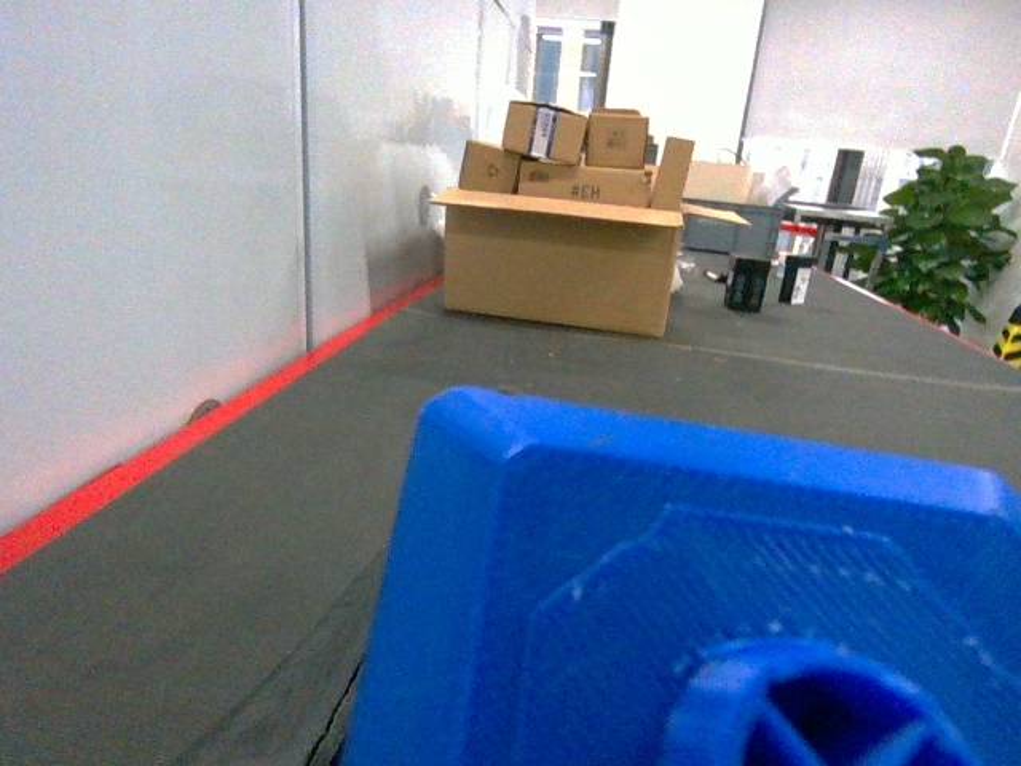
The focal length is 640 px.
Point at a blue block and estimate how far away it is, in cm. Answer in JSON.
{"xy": [591, 559], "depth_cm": 6.7}
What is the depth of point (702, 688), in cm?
6.2
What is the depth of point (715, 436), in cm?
8.0
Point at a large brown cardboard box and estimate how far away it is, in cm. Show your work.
Position in the image: (544, 131)
Edge pixels: (506, 124), (583, 139)
Size in the image = √((583 − 506)² + (139 − 124)²) = 78 px
Actual size ≈ 15.5 cm
Distance = focal length × actual size / size in the image = 640 × 15.5 / 78 = 127.2 cm
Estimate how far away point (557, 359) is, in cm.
114.3
